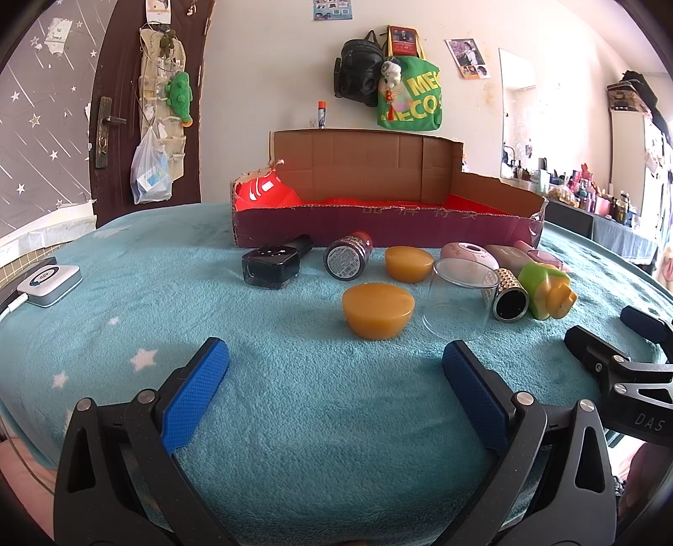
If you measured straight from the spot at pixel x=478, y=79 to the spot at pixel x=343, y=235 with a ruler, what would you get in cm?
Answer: 152.9
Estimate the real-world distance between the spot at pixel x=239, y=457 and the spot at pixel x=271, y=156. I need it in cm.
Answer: 43.2
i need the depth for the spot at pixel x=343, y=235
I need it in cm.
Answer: 23.8
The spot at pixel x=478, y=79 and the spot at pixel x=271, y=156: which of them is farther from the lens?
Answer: spot at pixel x=478, y=79
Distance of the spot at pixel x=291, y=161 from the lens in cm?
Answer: 44.1
